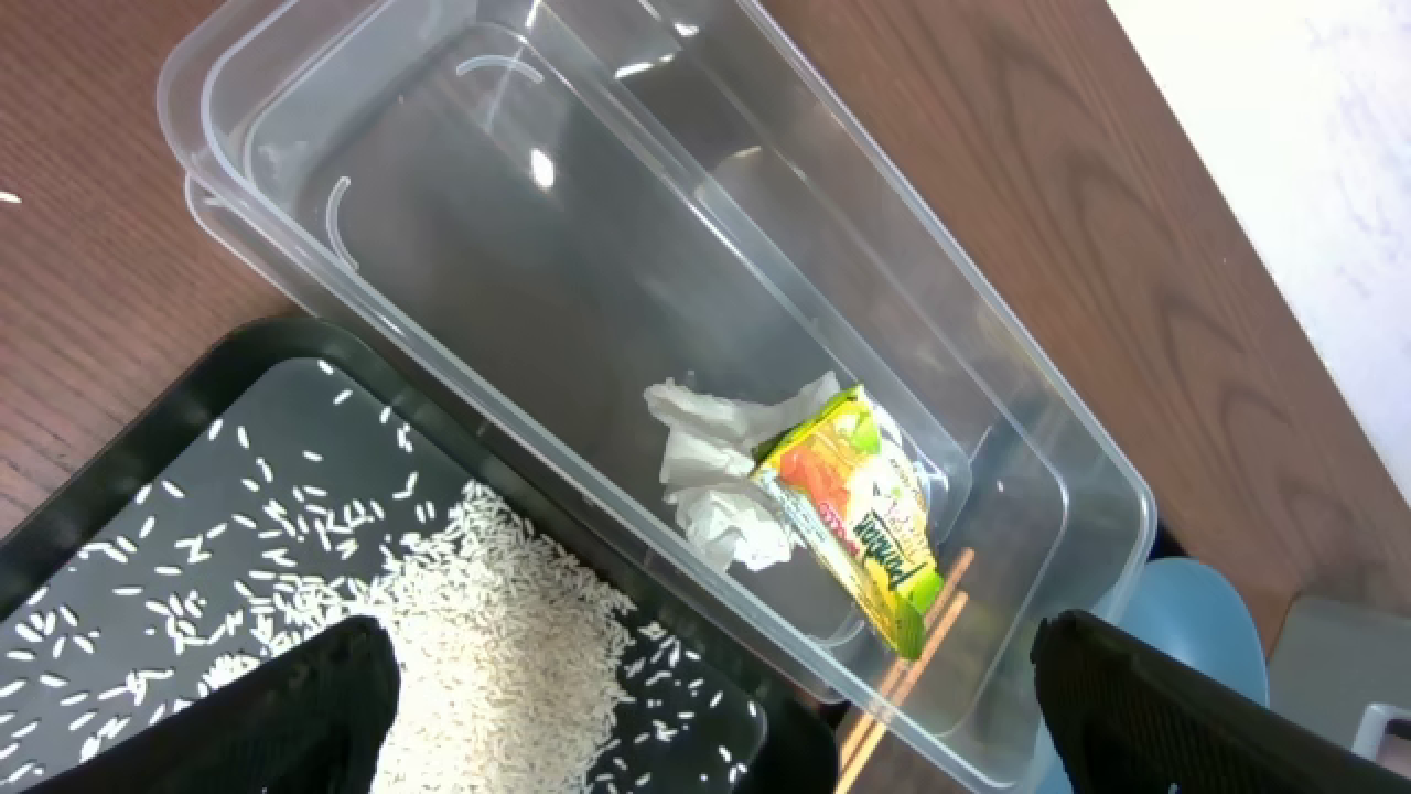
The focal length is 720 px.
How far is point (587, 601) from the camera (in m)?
0.28
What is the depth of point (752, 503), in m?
0.26
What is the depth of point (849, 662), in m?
0.33
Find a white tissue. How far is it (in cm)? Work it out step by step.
Location: (717, 426)
Opposite edges: (742, 401), (749, 564)
Span in pixels = √((749 − 742)² + (564 − 401)²) = 163 px
Physical span ≈ 6.3 cm
Depth = focal length × physical span / span in pixels = 720 × 6.3 / 163 = 27.8 cm
